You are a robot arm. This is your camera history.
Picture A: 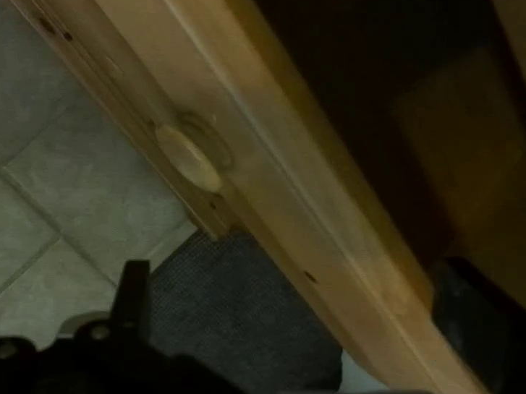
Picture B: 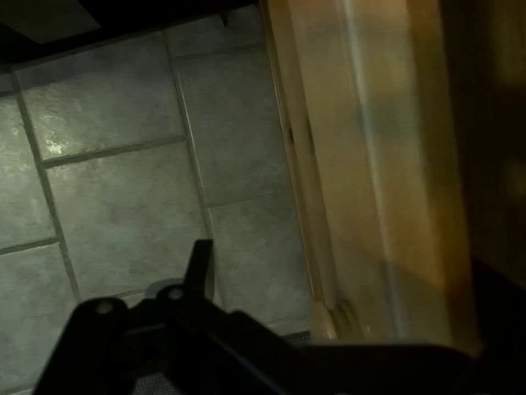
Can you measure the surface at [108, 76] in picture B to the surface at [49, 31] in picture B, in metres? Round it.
I get 0.23 m.
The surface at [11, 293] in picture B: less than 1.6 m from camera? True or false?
true
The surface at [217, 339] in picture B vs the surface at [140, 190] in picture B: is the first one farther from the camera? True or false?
false
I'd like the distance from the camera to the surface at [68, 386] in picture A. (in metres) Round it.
I'd say 0.11 m.
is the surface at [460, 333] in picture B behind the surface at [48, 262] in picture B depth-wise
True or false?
false
